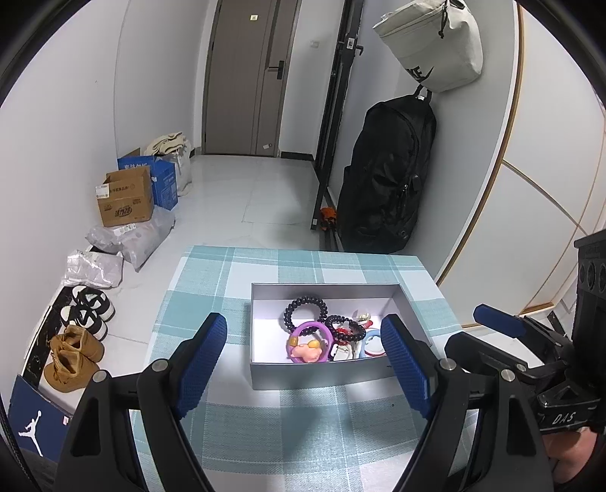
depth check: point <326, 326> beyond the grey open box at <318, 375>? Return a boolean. true
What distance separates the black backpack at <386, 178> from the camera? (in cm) Around 48.1 cm.
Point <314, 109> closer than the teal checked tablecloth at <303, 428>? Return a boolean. false
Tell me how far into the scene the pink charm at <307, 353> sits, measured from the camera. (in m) Estimated at 0.229 m.
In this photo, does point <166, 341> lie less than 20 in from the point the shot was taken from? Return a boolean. true
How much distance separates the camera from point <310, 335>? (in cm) That's 27.1 cm.
